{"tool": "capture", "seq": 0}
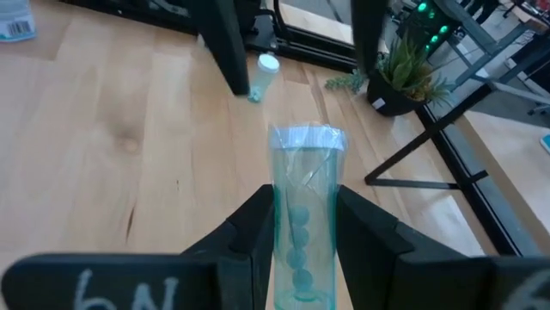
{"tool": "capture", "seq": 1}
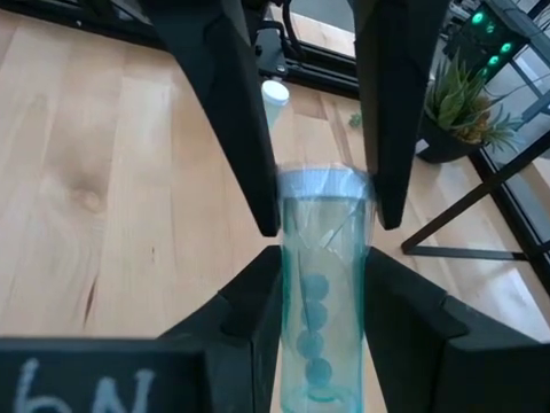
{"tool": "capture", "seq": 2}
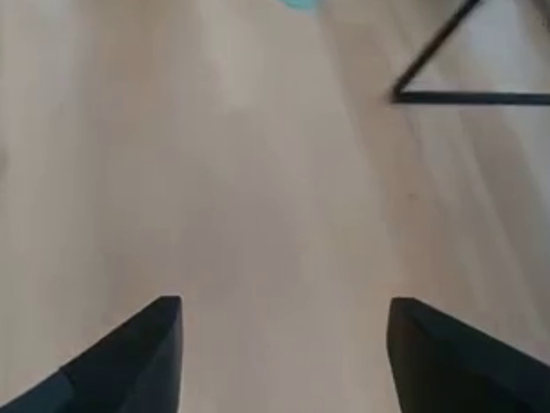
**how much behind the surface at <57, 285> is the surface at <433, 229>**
4.2 inches.

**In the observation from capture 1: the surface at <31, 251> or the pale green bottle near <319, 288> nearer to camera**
The pale green bottle near <319, 288>.

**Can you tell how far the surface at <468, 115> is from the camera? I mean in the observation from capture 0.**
10.6 inches.

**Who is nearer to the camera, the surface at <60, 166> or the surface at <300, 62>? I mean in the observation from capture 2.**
The surface at <60, 166>.

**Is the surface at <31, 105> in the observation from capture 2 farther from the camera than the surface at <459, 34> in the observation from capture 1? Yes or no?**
No.

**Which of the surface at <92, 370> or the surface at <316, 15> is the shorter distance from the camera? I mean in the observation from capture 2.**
The surface at <92, 370>.

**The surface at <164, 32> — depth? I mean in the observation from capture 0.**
15.5 inches.

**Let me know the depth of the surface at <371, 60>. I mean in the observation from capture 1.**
3.3 inches.

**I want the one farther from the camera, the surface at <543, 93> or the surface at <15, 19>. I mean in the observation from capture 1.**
The surface at <543, 93>.

